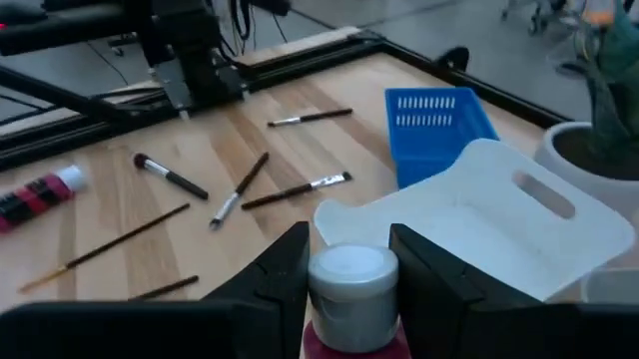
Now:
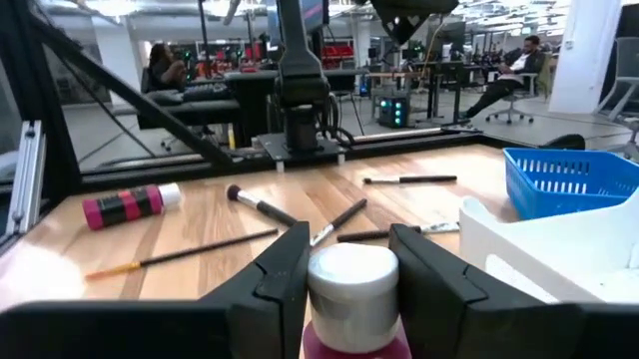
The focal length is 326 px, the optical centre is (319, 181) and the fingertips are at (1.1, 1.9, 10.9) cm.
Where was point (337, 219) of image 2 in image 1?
[242, 182]
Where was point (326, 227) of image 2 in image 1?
[232, 195]
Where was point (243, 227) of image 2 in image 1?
[157, 203]
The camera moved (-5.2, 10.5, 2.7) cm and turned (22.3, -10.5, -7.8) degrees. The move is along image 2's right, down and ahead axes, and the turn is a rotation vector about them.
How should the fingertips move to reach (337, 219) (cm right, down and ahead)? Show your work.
In image 1: (242, 182)
Lens distortion: small
Without the rotation = (242, 182) rotated by (-22.3, 10.5, 7.8) degrees = (292, 307)
Disparity in y = 307 - 219 = 88 px
Pixels from centre = 307 - 181 = 126 px
Depth = (focal length * move down - pixels from centre * move ahead) / disparity = (326 * 10.5 - 126 * 2.7) / 88 = (3423 - 340.2) / 88 = 3082.8 / 88 = 35.0 cm
Right of the camera = (x - centre x) * depth / focal length = (337 - 319) * 35.0 / 326 = 1.9 cm
Down from the camera = (y - centre y) * depth / focal length = (219 - 181) * 35.0 / 326 = 4.1 cm
Offset = (right, down, depth) - fingertips = (1.9, 4.1, 35.0) - (1.1, 1.9, 10.9) = (0.8, 2.2, 24.1) cm
Between the fingers? no
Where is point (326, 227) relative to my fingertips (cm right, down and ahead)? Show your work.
In image 1: (232, 195)
Lens distortion: small
Without the rotation = (232, 195) rotated by (-22.3, 10.5, 7.8) degrees = (279, 319)
Disparity in y = 319 - 227 = 92 px
Pixels from centre = 319 - 181 = 138 px
Depth = (focal length * move down - pixels from centre * move ahead) / disparity = (326 * 10.5 - 138 * 2.7) / 92 = (3423 - 372.6) / 92 = 3050.4 / 92 = 33.2 cm
Right of the camera = (x - centre x) * depth / focal length = (326 - 319) * 33.2 / 326 = 0.7 cm
Down from the camera = (y - centre y) * depth / focal length = (227 - 181) * 33.2 / 326 = 4.7 cm
Offset = (right, down, depth) - fingertips = (0.7, 4.7, 33.2) - (1.1, 1.9, 10.9) = (-0.4, 2.8, 22.3) cm
Between the fingers? no
